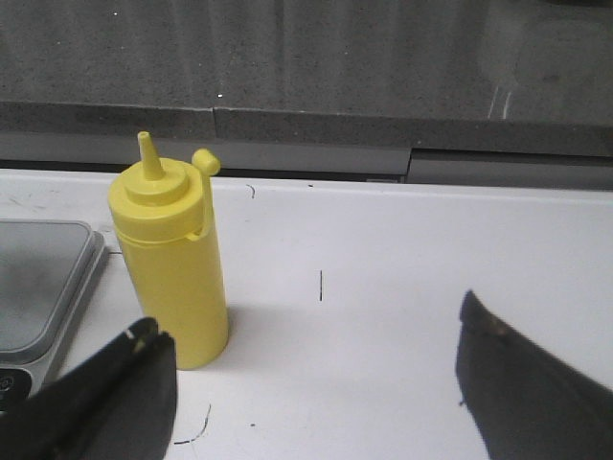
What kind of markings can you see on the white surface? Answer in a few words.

Small, thin dark marks

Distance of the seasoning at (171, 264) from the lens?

29.4 centimetres

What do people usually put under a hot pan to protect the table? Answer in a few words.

A trivet or heatproof mat

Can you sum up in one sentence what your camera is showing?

A yellow squeeze bottle stands on a white surface beside a grey and black device, with a dark ledge behind and two blurry dark gripper fingers in front.

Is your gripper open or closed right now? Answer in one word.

Open

